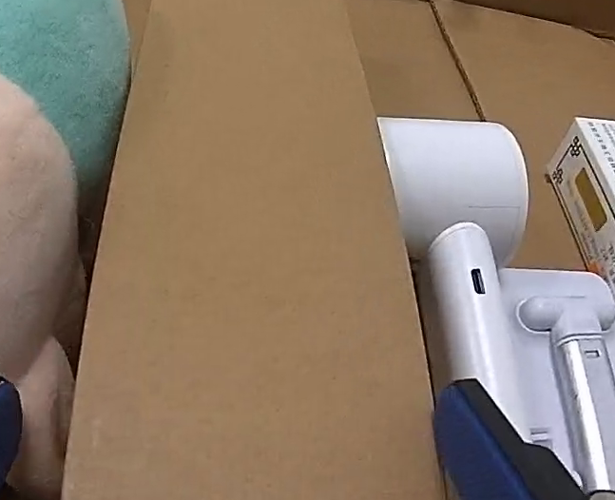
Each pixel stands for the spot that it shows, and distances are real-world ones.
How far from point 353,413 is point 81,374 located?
56mm

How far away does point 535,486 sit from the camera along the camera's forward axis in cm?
8.1

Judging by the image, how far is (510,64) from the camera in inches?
12.50

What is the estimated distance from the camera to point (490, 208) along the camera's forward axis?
18.3 centimetres

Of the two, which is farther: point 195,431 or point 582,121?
point 582,121

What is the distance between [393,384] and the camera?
12.5 centimetres

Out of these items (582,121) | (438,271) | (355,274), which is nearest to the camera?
(355,274)

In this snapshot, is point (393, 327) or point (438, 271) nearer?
point (393, 327)

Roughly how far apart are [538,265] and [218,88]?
14.7 cm

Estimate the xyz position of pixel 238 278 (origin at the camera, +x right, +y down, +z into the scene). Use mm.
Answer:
(-16, 7, 131)

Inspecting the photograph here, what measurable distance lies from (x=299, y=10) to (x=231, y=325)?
5.31 inches

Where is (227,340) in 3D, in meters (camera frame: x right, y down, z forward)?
(-0.017, 0.019, 0.122)

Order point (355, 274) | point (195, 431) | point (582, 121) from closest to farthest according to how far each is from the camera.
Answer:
point (195, 431), point (355, 274), point (582, 121)

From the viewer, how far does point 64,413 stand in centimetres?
11.9

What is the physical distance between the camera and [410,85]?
287 mm

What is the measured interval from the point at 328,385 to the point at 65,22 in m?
0.106

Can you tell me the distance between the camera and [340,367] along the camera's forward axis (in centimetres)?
12.4

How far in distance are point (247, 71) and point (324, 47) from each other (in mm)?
34

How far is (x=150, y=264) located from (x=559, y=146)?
221 mm

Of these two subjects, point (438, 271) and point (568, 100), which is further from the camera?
point (568, 100)

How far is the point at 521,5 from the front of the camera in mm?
351

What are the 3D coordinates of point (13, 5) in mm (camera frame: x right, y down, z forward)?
(-68, -58, 117)

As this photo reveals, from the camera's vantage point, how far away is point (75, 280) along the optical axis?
0.443 feet
